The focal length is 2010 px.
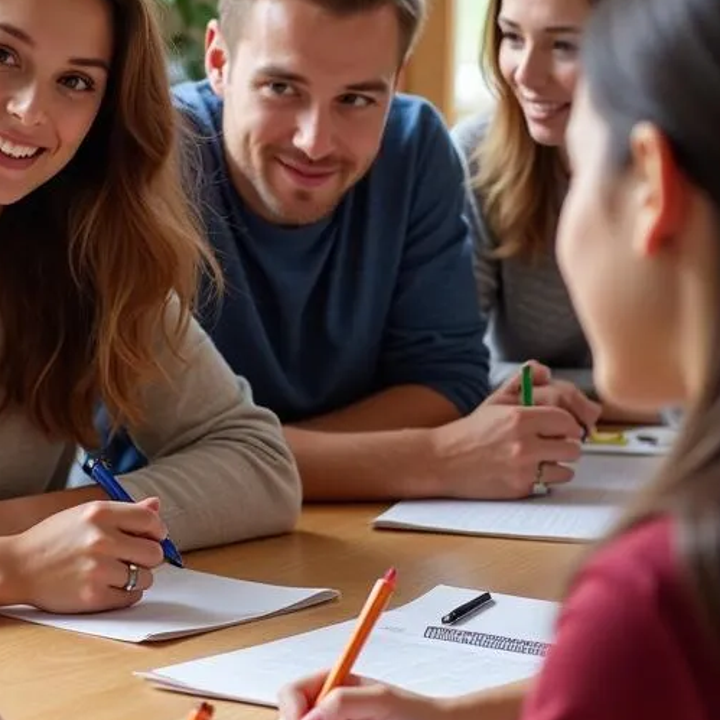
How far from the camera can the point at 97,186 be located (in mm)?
2147

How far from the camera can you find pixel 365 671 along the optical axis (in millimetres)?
1593

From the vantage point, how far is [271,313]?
2598 millimetres

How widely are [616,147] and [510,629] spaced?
863 mm

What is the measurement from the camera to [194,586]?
1.87 meters

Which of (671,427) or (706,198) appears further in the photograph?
(671,427)

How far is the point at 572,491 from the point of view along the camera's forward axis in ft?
7.72

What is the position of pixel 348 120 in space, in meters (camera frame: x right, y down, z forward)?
(-0.01, -0.30, 2.50)

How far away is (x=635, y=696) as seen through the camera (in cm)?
85

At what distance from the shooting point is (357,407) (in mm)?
2555

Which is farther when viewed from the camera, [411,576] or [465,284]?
[465,284]

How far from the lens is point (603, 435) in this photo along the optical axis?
268 cm

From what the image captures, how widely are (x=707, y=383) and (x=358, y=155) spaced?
166 centimetres

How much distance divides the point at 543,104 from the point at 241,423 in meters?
0.94

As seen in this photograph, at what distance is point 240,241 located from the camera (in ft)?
8.50

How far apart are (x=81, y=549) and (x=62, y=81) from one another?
58 centimetres

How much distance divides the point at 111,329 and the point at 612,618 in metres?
1.26

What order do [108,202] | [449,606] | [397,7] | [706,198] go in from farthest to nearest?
[397,7], [108,202], [449,606], [706,198]

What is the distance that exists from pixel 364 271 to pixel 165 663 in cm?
108

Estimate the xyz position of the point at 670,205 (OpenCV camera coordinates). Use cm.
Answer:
(14, -7, 90)

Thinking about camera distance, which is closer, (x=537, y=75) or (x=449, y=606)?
(x=449, y=606)

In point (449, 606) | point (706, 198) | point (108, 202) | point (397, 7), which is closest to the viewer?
point (706, 198)

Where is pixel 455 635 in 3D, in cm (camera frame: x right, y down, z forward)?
(8, 23, 171)
